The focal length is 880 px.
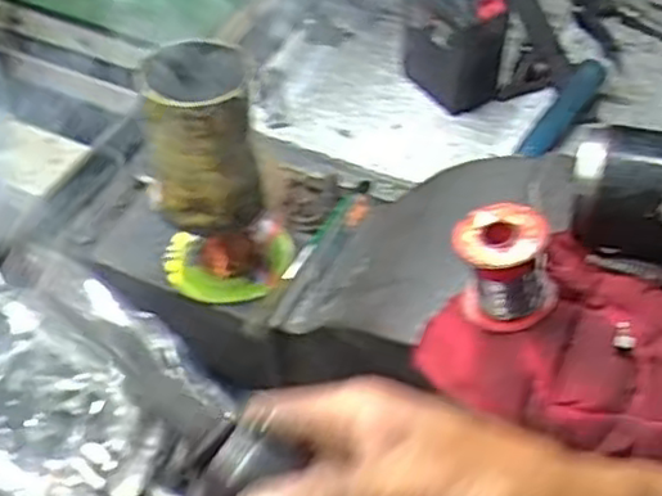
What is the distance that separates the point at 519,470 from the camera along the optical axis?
0.296 meters

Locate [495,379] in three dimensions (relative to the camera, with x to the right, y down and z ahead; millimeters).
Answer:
(92, 74, 487)

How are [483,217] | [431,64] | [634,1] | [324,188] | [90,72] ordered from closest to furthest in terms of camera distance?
1. [483,217]
2. [324,188]
3. [431,64]
4. [634,1]
5. [90,72]

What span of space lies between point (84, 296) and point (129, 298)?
37mm

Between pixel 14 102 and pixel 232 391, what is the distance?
2.981 feet

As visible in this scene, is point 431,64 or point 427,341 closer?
point 427,341

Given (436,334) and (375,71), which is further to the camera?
(375,71)

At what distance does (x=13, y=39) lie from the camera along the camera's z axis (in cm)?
141.7

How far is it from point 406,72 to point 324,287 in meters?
0.539

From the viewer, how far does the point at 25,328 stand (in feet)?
2.471

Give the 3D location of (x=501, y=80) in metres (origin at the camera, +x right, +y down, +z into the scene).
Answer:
(0.210, -0.206, 1.070)

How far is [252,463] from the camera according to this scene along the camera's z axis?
313mm

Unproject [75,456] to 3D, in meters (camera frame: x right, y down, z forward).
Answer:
(-0.212, 0.173, 0.737)

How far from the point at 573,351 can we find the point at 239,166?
9.67 inches

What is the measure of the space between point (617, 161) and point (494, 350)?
0.134 m

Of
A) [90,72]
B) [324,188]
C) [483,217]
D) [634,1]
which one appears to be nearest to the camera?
[483,217]

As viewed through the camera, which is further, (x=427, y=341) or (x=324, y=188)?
(x=324, y=188)

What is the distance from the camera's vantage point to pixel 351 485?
287mm

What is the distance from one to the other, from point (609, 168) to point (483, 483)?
11.10 inches

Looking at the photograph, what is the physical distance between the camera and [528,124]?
1.029 meters

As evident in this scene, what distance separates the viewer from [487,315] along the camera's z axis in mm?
503

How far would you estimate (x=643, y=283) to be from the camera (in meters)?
0.516

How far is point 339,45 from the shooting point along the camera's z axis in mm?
1154
